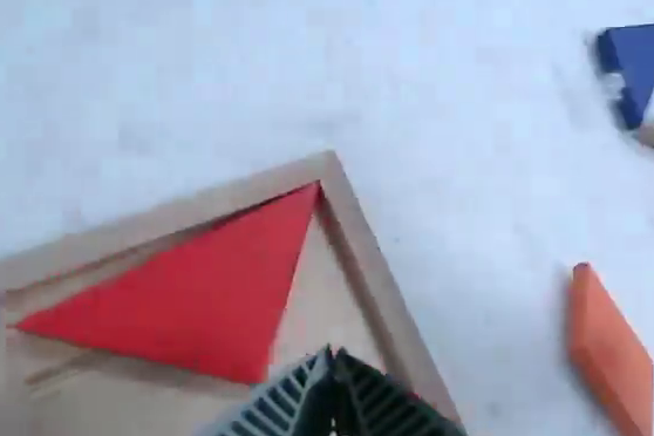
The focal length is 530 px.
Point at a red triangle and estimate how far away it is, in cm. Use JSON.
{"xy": [185, 301], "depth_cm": 14.9}
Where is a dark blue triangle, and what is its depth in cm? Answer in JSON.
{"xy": [638, 59], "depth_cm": 21.7}
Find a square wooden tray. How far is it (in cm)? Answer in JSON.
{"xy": [379, 288], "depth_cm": 17.0}
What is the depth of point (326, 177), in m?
0.172
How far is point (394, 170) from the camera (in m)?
0.182
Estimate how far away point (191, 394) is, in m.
0.146
